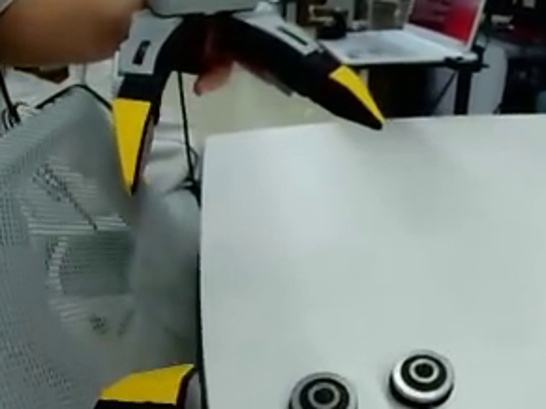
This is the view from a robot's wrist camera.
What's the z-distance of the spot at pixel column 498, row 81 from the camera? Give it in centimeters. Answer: 148.5cm.
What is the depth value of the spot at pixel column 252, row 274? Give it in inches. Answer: 13.9in.
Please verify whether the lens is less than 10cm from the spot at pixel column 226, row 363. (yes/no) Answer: No.
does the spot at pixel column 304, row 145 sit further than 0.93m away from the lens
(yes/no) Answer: No.
